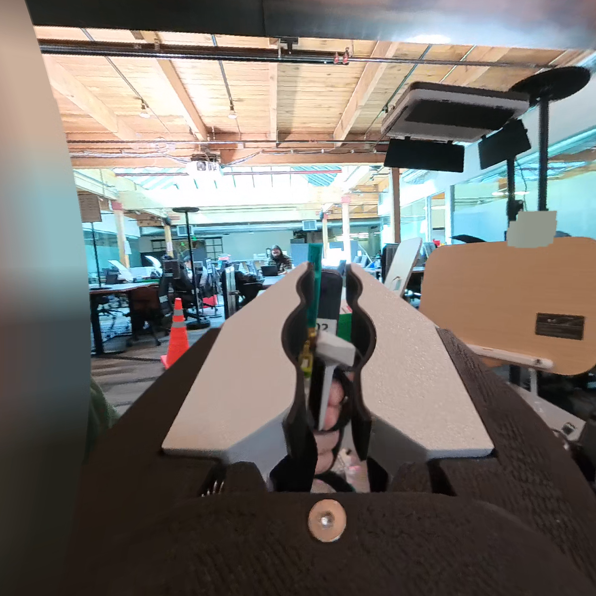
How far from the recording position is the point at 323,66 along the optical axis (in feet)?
13.455

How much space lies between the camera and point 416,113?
68.3 centimetres

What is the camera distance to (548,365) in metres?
0.511

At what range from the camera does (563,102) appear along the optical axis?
3.788 m

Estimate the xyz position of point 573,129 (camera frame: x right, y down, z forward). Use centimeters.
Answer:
(352.9, -215.2, 377.8)

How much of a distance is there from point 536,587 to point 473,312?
0.683 meters

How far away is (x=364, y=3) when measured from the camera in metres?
1.963

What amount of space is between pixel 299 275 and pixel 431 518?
8.6 cm

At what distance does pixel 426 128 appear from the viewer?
75.7 centimetres

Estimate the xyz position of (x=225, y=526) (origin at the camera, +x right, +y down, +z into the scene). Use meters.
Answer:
(-0.011, 0.035, 0.051)

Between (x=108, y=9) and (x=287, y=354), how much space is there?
2640 millimetres

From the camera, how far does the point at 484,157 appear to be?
807mm

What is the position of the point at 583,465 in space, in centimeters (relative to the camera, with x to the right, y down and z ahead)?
(51.3, 30.1, 53.5)

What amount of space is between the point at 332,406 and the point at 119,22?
2.548m

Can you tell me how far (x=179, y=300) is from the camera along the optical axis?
11.427ft

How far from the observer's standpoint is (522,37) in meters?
2.061

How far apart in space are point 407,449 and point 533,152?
6082 mm
